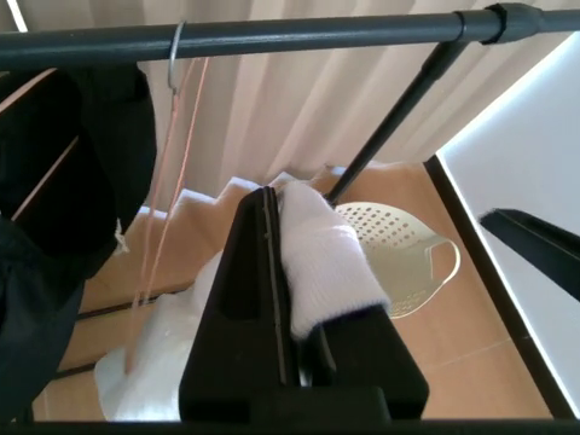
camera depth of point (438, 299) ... 1.58 m
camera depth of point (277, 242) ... 0.10 m
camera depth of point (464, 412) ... 1.41 m
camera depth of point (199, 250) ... 1.41 m
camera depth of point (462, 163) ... 1.60 m
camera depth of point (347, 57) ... 1.00 m
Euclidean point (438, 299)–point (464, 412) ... 0.39 m
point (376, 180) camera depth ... 1.71 m
